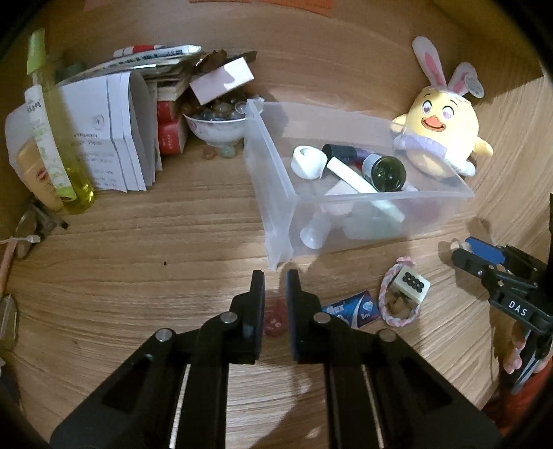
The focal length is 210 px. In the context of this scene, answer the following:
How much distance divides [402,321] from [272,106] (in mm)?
250

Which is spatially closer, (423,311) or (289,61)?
(423,311)

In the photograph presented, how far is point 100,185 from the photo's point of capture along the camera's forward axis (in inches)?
7.24

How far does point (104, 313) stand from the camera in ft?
0.38

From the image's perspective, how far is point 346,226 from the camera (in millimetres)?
151

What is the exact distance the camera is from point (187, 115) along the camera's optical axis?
218 millimetres

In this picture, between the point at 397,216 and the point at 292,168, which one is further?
the point at 292,168

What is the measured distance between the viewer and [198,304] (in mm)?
140

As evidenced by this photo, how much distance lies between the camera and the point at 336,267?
179mm

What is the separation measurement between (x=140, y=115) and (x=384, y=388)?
0.25m

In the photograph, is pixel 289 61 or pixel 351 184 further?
pixel 289 61

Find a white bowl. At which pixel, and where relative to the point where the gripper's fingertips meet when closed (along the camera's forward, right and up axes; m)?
[216,129], offset (0.094, -0.069, 0.144)

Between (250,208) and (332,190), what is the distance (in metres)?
0.09

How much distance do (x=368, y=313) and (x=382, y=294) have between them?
25 millimetres

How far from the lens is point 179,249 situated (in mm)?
167

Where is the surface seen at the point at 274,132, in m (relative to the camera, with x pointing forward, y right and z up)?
(0.240, -0.002, 0.110)

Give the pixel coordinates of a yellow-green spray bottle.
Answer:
[58, 137]

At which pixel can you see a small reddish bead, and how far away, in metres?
(274,323), 0.140 metres

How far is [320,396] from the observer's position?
0.350 feet

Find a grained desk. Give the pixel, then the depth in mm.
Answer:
(145, 241), 165 mm

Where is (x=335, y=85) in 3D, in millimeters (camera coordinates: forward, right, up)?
(296, 102, 235)
